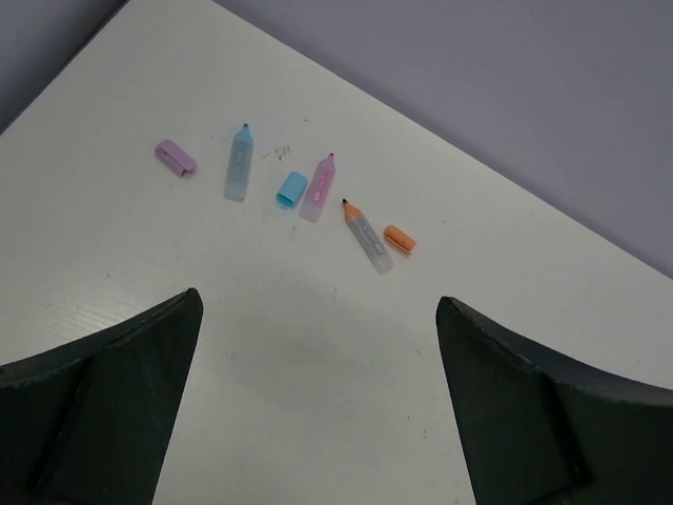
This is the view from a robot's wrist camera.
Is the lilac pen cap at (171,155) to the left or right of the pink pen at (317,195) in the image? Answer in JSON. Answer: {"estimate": "left"}
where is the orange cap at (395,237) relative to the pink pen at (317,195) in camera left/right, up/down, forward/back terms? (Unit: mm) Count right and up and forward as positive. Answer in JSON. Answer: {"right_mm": 99, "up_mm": -50, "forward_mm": 19}
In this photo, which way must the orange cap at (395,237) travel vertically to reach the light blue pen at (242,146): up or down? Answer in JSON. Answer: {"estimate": "up"}
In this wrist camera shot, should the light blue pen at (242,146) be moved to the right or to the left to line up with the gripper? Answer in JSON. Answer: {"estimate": "right"}
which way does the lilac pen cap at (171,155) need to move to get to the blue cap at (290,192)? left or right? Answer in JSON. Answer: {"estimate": "right"}
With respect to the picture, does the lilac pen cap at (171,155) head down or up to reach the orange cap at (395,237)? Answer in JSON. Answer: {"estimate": "down"}
